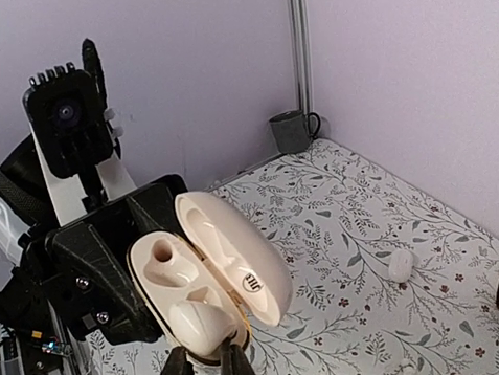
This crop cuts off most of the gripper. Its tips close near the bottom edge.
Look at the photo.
How do I reposition the tool tip sideways and up or down so it's aimed at the cream earbud at (x=201, y=325) in inches? Leave out the unit. Use signs: + is left and down.
[0.1, -0.5]
How far away along the pointing direction is the cream charging case at (x=231, y=267) from the gripper fingertips in inches? Leave out the unit.
0.8
What lateral offset do the fingertips have to make up to be aligned with the cream charging case at (x=231, y=267) in inches? Leave out the unit. Use signs: + is left.
-0.3
How far must the jaws travel forward to reach the level of the lid at (x=252, y=266) in inches? Leave out the unit.
0.5
What would it take, sideways and vertically, for the arm to point at the lid at (x=252, y=266) in inches? Leave out the unit. Use signs: + is left and down.
[-0.5, -0.9]
